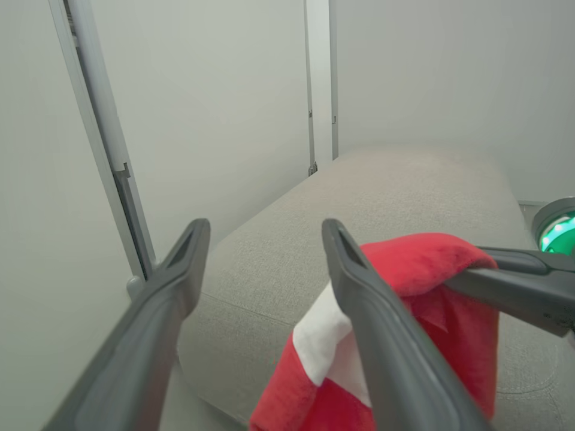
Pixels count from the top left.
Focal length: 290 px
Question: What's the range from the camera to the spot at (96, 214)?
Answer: Approx. 58.4 cm

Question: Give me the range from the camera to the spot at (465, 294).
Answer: Approx. 15.7 cm

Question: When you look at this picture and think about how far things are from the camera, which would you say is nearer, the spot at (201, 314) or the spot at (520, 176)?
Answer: The spot at (201, 314)

